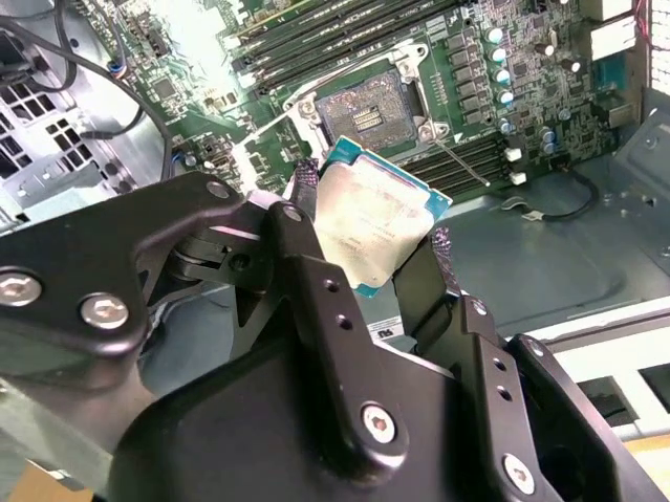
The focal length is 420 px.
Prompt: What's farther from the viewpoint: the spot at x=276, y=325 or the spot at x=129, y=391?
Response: The spot at x=276, y=325

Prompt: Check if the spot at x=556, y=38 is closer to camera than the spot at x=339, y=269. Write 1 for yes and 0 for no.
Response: 0

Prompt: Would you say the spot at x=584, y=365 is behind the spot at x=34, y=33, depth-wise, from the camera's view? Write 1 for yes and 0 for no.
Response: 0

